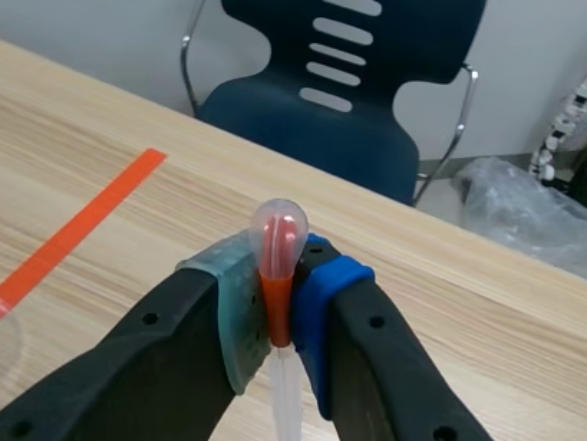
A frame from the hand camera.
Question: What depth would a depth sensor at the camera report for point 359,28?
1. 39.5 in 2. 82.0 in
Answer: 1. 39.5 in

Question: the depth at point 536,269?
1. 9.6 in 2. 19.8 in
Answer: 2. 19.8 in

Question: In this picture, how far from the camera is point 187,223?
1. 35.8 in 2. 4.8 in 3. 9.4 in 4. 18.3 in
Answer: 4. 18.3 in

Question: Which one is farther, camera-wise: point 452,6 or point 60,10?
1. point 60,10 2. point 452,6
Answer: 1. point 60,10

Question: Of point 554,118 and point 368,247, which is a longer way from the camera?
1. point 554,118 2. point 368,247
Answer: 1. point 554,118

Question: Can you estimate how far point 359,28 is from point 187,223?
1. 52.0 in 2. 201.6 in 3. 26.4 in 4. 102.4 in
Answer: 3. 26.4 in

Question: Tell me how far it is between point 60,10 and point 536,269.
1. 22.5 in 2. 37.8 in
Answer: 2. 37.8 in

